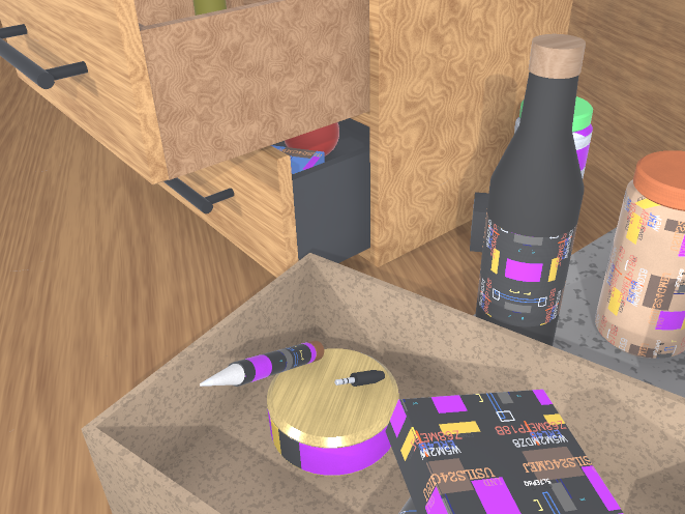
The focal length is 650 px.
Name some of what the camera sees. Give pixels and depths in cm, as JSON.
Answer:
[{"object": "marker", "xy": [267, 365], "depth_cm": 38.0}, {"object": "can", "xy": [331, 415], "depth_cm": 40.3}, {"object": "jar", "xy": [665, 252], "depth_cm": 43.2}, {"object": "bottle", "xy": [535, 199], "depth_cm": 40.6}]

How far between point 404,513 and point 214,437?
157mm

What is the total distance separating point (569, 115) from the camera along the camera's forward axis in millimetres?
391

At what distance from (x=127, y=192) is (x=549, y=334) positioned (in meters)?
0.48

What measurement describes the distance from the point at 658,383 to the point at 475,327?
6.20 inches

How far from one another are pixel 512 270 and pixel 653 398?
0.12 m

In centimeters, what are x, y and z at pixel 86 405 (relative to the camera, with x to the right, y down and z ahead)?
(-18.2, 10.6, 46.7)

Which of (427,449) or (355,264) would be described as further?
(355,264)

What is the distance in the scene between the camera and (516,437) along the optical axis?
0.32 metres

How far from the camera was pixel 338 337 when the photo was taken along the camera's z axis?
1.653 feet

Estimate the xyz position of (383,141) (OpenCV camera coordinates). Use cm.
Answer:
(3.3, -9.4, 53.0)

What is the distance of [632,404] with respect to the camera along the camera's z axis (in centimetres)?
37.3

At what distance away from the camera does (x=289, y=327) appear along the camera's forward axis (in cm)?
48.3

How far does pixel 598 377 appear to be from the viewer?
37.8cm

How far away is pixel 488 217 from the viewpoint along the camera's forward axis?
0.44 metres

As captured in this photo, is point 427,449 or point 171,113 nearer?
point 427,449

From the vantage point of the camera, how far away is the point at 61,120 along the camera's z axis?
90.5 cm

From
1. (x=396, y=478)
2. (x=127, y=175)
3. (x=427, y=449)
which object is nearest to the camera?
(x=427, y=449)
